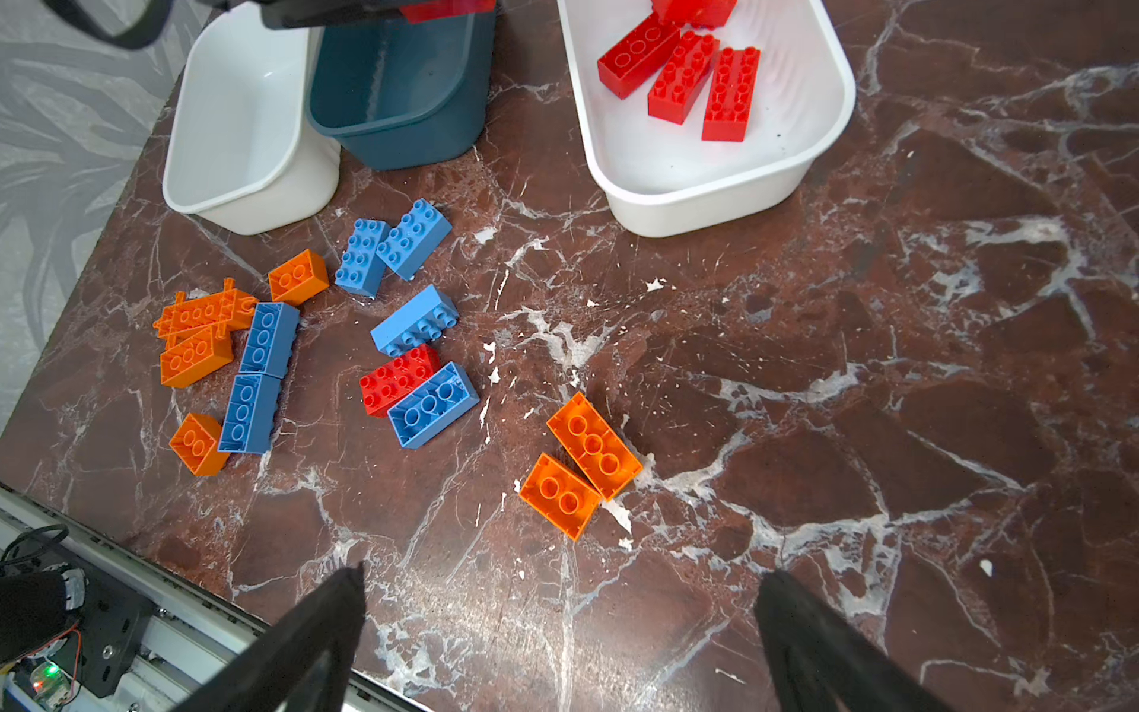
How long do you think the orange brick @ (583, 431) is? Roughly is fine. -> around 64 millimeters
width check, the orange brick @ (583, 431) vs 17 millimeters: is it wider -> yes
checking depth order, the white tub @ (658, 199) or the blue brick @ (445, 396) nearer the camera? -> the white tub
